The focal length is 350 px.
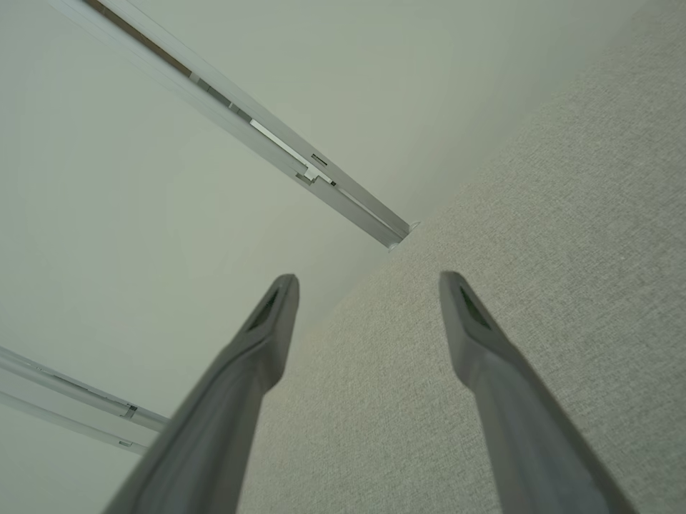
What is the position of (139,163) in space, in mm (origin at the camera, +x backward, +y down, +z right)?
(-728, -190, -413)

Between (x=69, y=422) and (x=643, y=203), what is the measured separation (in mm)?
1387

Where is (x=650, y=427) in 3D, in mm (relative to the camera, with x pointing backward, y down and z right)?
(-145, 75, 135)

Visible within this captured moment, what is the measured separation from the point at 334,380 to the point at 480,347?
0.33 meters

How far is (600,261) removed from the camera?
8.11 inches

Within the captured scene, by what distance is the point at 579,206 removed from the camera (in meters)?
0.24

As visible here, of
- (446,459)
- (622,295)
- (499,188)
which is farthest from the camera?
(499,188)

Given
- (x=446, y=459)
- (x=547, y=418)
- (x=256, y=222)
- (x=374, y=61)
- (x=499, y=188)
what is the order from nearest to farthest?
(x=547, y=418), (x=446, y=459), (x=499, y=188), (x=374, y=61), (x=256, y=222)

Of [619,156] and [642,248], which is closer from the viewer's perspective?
[642,248]

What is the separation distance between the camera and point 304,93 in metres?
0.64

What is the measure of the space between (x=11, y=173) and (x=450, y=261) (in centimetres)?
92.2

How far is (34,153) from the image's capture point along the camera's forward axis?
2.373 feet

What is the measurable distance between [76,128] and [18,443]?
3.212 feet

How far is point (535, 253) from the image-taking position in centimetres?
25.2

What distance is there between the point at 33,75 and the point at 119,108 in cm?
16.1

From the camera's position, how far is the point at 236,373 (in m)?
0.08

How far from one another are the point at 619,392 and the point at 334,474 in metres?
0.23

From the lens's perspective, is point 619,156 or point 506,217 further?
point 506,217

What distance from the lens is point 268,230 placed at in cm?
79.5

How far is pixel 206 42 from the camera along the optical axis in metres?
0.61

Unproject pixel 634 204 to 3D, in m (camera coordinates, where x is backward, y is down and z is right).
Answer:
(-0.208, -0.033, 0.181)

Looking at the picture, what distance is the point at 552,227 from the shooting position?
253 mm

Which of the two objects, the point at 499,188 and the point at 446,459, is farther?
the point at 499,188
